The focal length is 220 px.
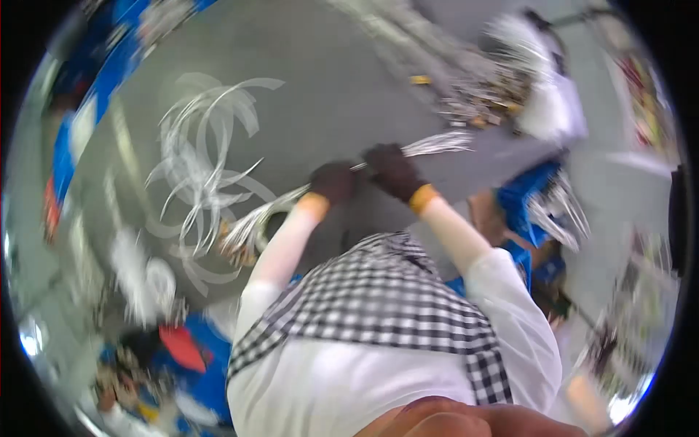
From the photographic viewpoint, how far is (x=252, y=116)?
1.640 ft

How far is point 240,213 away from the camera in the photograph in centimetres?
74.7

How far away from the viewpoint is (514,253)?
3.986ft

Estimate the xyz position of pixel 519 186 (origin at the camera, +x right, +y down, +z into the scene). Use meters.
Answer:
(1.060, -0.210, 1.055)

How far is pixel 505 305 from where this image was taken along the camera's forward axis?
0.718ft

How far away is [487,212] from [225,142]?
5.283 feet

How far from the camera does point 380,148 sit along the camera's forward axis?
0.53 metres

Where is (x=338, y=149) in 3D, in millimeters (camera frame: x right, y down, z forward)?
(-21, -184, 558)

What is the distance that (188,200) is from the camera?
538 millimetres

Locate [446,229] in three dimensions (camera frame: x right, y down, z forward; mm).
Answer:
(186, 16, 389)

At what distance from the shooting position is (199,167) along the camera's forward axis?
0.51m

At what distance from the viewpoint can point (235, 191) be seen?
0.56 meters

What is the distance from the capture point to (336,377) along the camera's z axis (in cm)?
17.1
